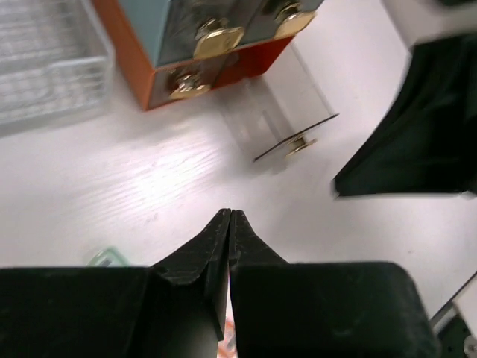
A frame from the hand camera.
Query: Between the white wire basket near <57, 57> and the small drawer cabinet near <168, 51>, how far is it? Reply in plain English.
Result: Approximately 138 mm.
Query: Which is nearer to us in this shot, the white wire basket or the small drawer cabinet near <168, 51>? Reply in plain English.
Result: The closer one is the small drawer cabinet.
